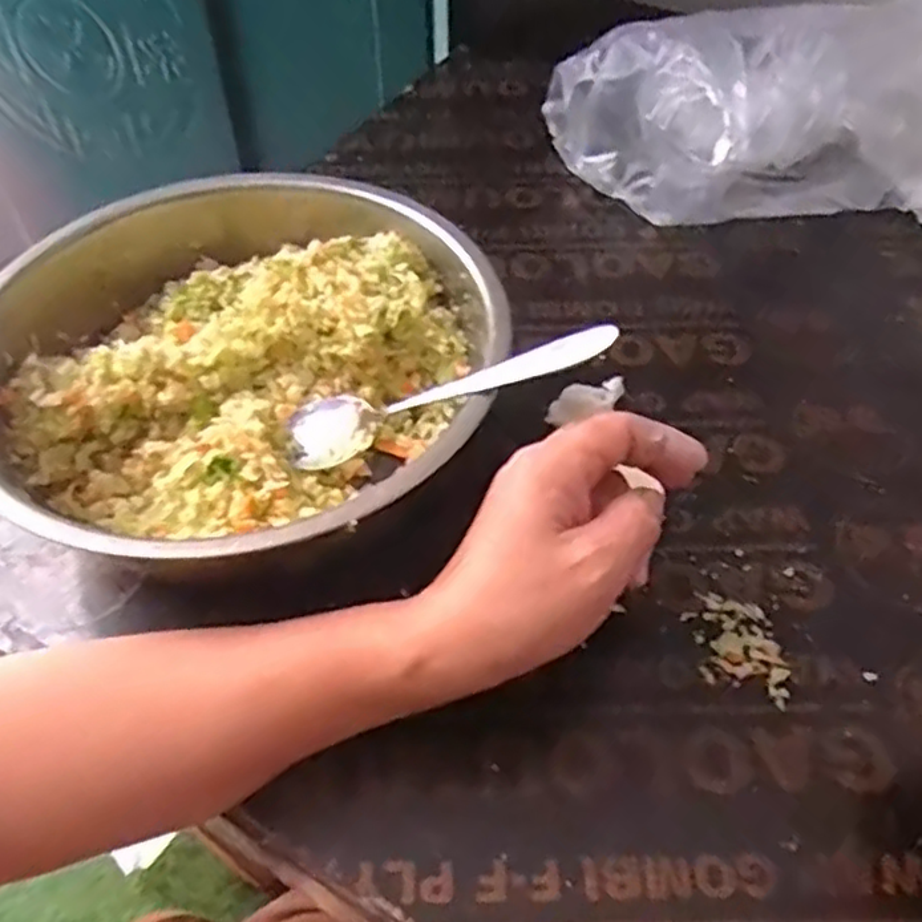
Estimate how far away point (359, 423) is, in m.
0.35
